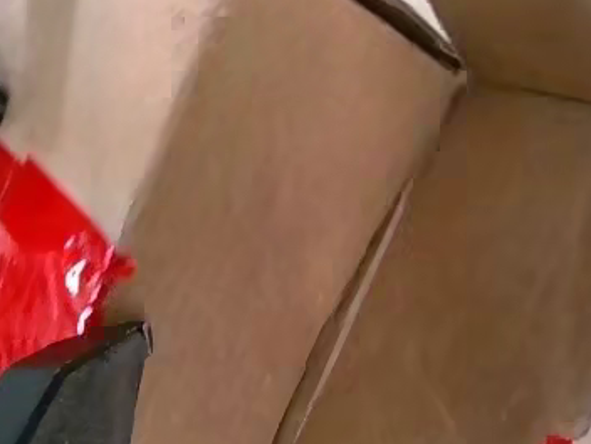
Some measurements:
Is the surface at x=319, y=276 nearer the camera than the surface at x=188, y=115 is? Write 1 for yes and 0 for no.
Answer:
0
Please report the distance between the lens and the surface at x=32, y=306.
Answer:
That's 0.110 m.
Check which of the surface at x=329, y=311 and the surface at x=220, y=158 is farther from the camera.
Answer:
The surface at x=329, y=311.
